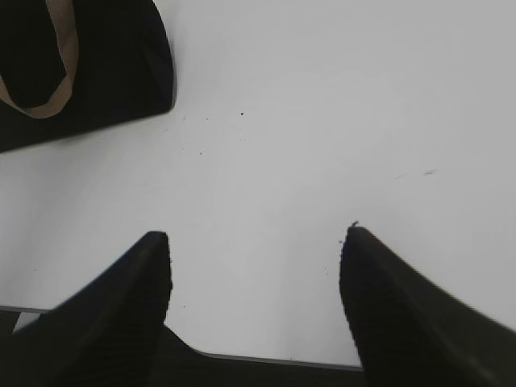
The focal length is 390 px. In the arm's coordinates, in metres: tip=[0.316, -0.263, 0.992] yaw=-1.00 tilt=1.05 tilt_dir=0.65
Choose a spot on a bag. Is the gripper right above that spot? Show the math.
Bag: pixel (113, 72)
Going straight down, the gripper lands at: (295, 378)
Offset right in the picture ≈ -0.178 m
Offset up in the picture ≈ 0.311 m
Picture right, in the arm's axes = (cos(yaw), sin(yaw)) = (cos(-1.00), sin(-1.00)) = (0.540, -0.841)
Picture up, in the arm's axes = (-sin(yaw), cos(yaw)) = (0.841, 0.540)
Move = offset right × picture right + offset up × picture up = -0.178 × (0.540, -0.841) + 0.311 × (0.841, 0.540) = (0.165, 0.318) m
New position = tip + move = (0.316, -0.263) + (0.165, 0.318) = (0.481, 0.055) m
Distance to move = √(0.165² + 0.318²) = 0.358 m
Lined up (within 0.02 m)? 0.358 ≥ 0.02, so no
